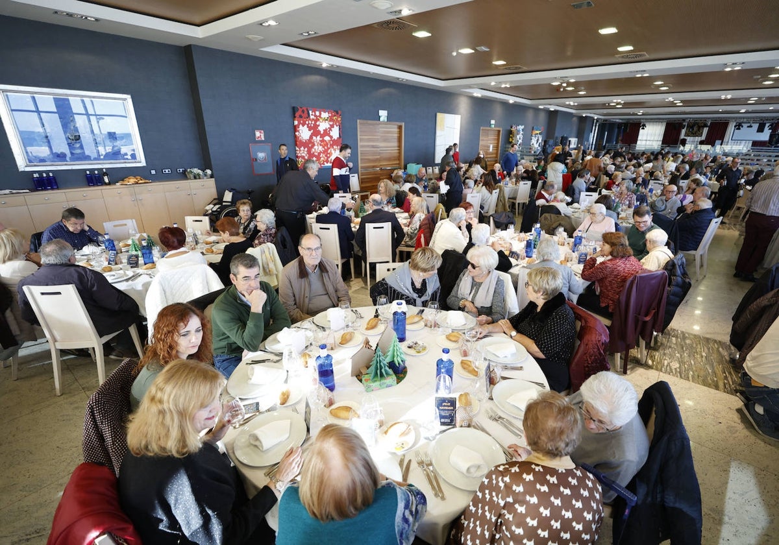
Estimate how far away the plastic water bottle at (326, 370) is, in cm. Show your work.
Opposite edges: (324, 343), (328, 390)
True size: about 23.6 cm
Size in pixels = sqrt((328 - 324)^2 + (390 - 343)^2) = 47 px
Focal length: about 360 px
Distance from the camera = focal length * true size / size in pixels = 360 * 23.6 / 47 = 180.8 cm
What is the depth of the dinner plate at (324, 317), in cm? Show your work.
Opposite edges: (312, 319), (358, 314)
True size: about 32.7 cm
Size in pixels = sqrt((358 - 312)^2 + (319 - 314)^2) = 46 px
Distance from the camera = focal length * true size / size in pixels = 360 * 32.7 / 46 = 255.9 cm
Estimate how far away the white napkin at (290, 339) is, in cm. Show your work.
Opposite edges: (278, 339), (306, 339)
True size: about 16.6 cm
Size in pixels = 306 - 278 = 28 px
Distance from the camera = focal length * true size / size in pixels = 360 * 16.6 / 28 = 213.4 cm
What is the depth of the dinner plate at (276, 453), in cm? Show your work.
Opposite edges: (238, 461), (301, 416)
True size: about 33.1 cm
Size in pixels = sqrt((301 - 238)^2 + (461 - 416)^2) = 77 px
Distance from the camera = focal length * true size / size in pixels = 360 * 33.1 / 77 = 154.8 cm
